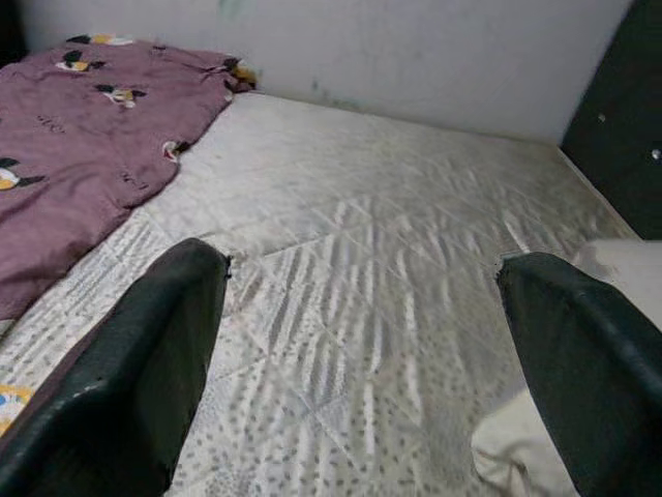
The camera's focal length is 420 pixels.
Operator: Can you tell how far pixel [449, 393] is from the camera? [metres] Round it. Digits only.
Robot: 0.56
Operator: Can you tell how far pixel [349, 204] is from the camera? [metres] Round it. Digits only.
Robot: 0.92
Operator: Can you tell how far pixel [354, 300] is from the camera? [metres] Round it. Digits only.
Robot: 0.68
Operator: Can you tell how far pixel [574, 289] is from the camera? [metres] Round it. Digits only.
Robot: 0.08
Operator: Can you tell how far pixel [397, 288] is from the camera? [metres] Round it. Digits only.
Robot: 0.72
